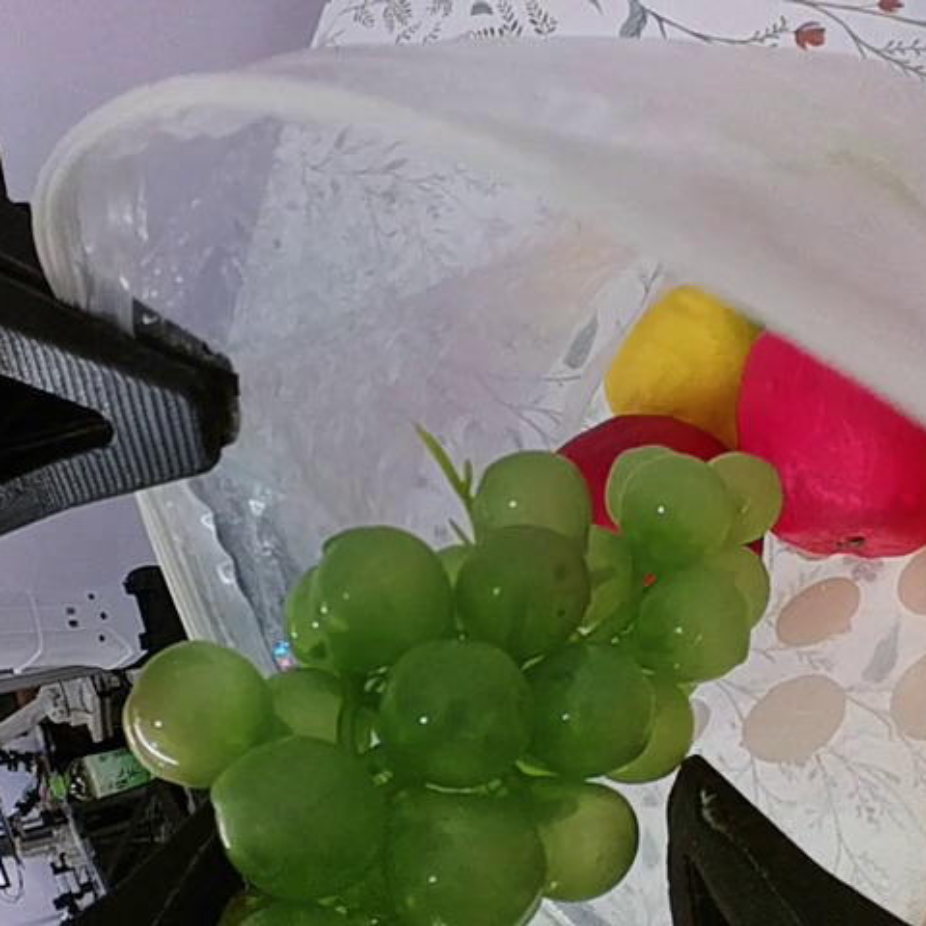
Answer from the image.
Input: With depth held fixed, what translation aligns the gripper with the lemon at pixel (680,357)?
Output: Right by 7.6 cm; up by 2.6 cm.
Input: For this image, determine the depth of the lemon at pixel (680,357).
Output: 22.0 cm.
